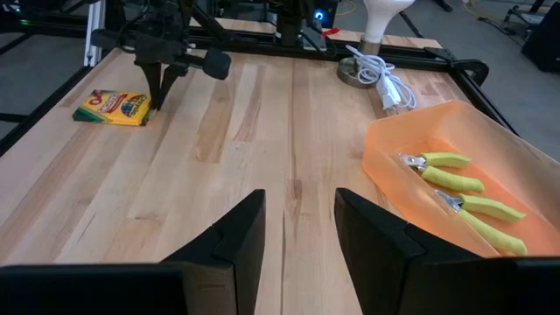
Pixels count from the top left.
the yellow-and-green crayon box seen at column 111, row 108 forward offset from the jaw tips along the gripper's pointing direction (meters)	0.33
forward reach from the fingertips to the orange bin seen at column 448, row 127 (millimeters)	327
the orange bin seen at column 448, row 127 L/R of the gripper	right
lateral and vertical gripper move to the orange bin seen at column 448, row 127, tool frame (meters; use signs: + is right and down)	(0.25, 0.06)
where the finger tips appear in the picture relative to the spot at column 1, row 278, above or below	above
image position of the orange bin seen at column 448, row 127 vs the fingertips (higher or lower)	higher
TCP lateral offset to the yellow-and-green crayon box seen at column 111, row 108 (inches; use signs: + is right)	-10
